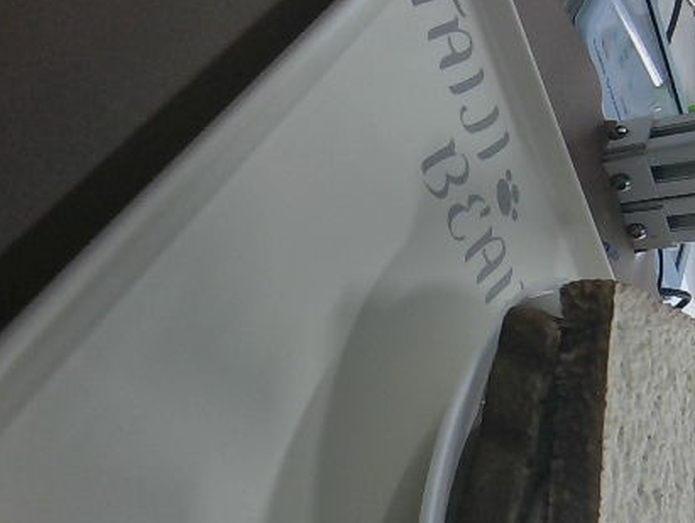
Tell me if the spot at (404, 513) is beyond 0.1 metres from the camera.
yes
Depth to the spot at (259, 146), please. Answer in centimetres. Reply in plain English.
In this image, the depth of the spot at (259, 146) is roughly 20.6 centimetres.
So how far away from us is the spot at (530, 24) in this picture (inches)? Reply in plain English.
Along the camera's viewing axis, the spot at (530, 24) is 13.6 inches out.
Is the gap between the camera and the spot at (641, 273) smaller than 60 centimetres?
yes
